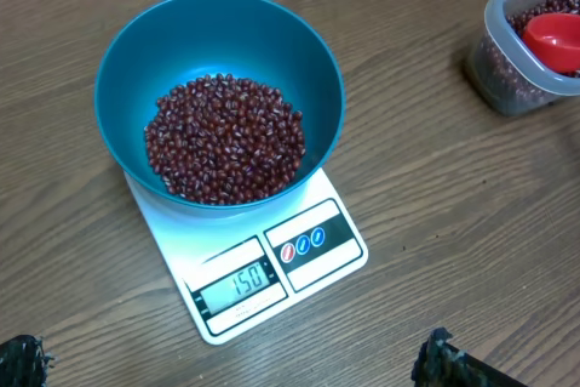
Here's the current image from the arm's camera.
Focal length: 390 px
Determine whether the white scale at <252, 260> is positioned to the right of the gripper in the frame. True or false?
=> true
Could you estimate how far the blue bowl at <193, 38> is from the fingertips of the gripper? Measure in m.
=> 0.285 meters
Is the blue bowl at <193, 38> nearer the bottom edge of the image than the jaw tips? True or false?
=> false
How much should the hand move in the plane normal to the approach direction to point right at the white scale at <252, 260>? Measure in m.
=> 0.013 meters right, 0.098 meters down
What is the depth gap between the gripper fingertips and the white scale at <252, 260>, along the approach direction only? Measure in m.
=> 0.201 meters
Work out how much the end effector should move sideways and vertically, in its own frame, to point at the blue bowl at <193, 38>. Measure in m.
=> 0.035 meters left, 0.064 meters up
